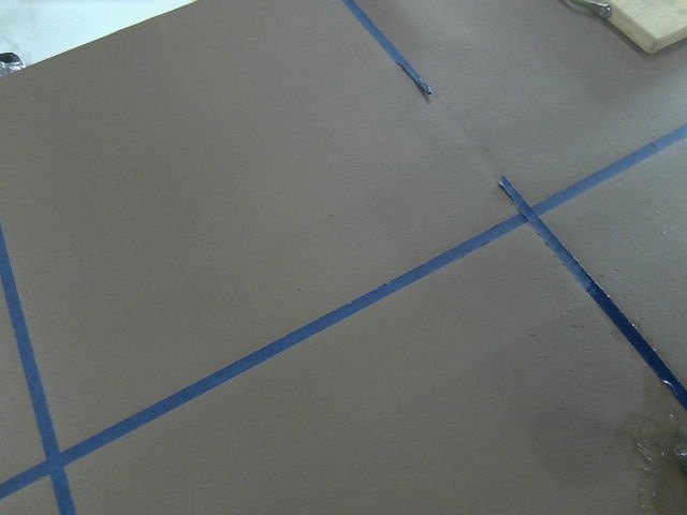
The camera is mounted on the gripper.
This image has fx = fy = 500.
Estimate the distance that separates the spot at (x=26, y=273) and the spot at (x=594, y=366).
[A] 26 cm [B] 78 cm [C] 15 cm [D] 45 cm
[D]
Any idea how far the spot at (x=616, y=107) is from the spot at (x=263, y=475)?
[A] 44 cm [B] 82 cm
[A]
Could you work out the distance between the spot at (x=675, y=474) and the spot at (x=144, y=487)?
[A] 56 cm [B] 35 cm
[B]
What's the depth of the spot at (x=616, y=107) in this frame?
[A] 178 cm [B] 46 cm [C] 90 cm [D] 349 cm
[B]
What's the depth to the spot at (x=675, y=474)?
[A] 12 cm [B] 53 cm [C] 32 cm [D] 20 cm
[C]
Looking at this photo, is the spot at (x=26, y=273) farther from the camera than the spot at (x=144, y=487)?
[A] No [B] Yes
[B]
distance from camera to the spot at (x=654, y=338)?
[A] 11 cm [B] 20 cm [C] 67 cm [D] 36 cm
[D]
